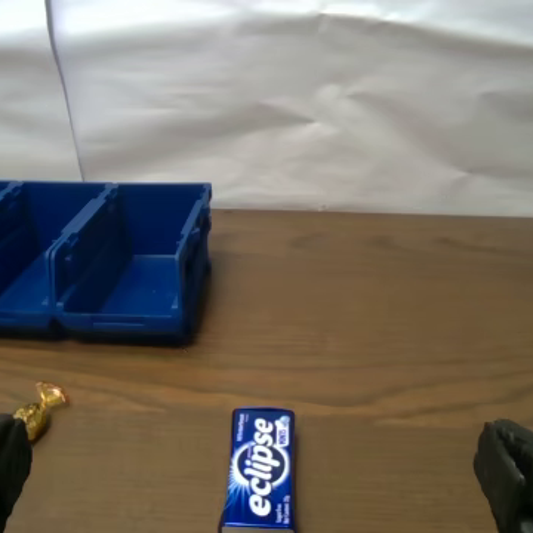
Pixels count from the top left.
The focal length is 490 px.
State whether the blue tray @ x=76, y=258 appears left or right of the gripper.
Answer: The lateral correction needed for the blue tray @ x=76, y=258 is to the left.
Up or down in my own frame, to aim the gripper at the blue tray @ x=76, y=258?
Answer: In the gripper's frame, the vertical direction toward the blue tray @ x=76, y=258 is down.
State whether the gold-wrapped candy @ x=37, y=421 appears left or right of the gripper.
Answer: The lateral correction needed for the gold-wrapped candy @ x=37, y=421 is to the left.
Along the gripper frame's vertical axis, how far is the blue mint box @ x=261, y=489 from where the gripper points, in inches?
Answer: The TCP, moving up or down in the gripper frame to center on the blue mint box @ x=261, y=489, needs to go 5.7 in down.
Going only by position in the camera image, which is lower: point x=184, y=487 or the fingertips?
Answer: In the camera image, point x=184, y=487 appears lower than the fingertips.
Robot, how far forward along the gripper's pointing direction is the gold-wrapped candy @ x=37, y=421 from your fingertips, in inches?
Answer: Depth-wise, along the approach, the gold-wrapped candy @ x=37, y=421 lies in front of the fingers by 5.9 in.
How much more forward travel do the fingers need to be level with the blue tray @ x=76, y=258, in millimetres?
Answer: The forward distance from the fingertips along the gripper's pointing direction to the blue tray @ x=76, y=258 is 268 mm.
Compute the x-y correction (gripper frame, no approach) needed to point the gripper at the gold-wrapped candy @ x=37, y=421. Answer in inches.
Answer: The in-plane displacement from the gripper axis to the gold-wrapped candy @ x=37, y=421 amounts to 5.6 in to the left and 6.2 in down.
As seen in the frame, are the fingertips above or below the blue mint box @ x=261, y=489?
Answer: The fingertips appear above the blue mint box @ x=261, y=489 in the frame.
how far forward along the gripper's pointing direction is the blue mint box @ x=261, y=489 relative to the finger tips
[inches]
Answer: The remaining forward travel before the fingers are even with the blue mint box @ x=261, y=489 is 3.7 in.
